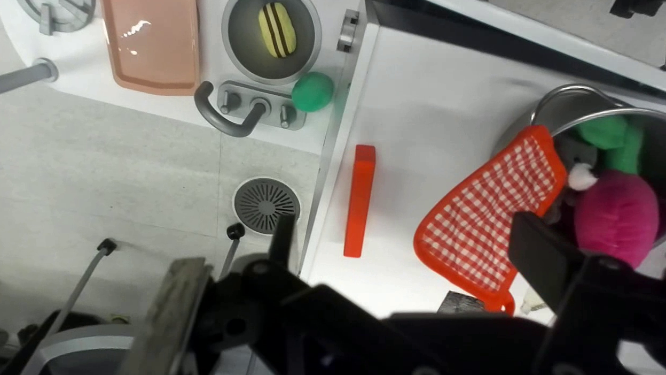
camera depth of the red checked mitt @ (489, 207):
24.2 centimetres.
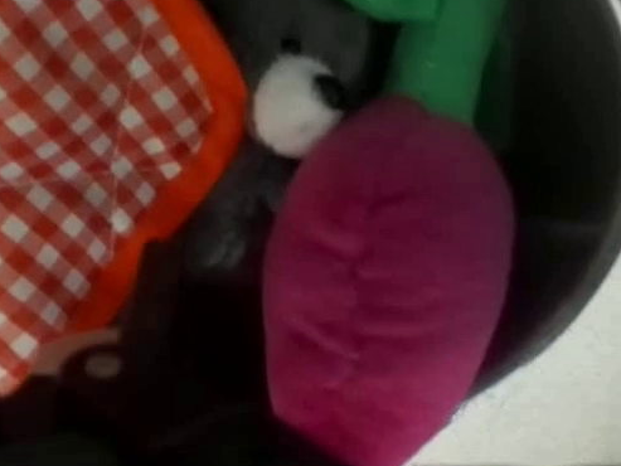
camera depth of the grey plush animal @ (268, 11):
17.7 centimetres.
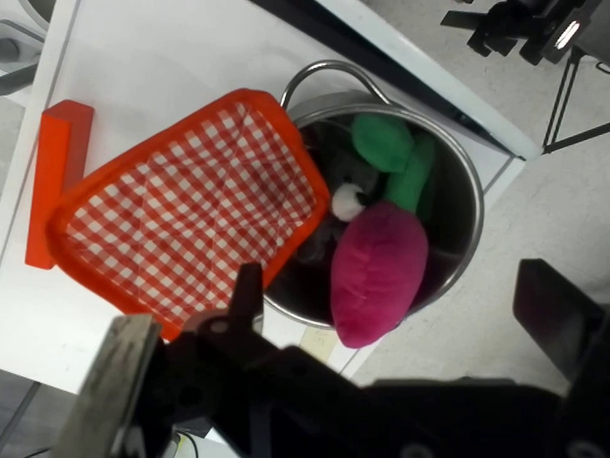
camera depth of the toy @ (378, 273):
21.4 centimetres.
